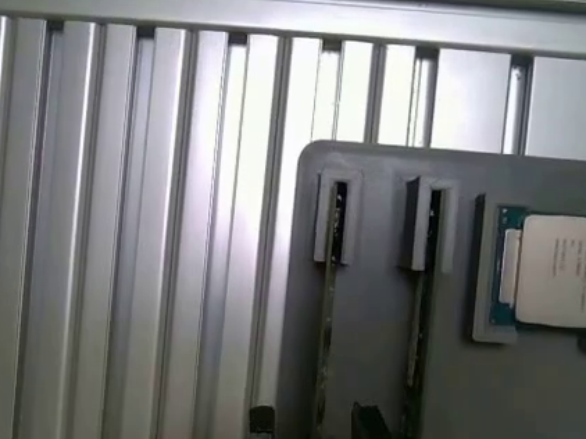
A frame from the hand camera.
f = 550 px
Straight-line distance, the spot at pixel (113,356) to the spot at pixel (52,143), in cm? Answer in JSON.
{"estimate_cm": 9.7}

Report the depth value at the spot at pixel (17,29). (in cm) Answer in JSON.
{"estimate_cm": 23.9}

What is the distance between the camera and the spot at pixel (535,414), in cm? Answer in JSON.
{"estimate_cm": 22.0}

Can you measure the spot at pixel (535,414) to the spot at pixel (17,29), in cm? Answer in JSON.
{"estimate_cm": 27.4}

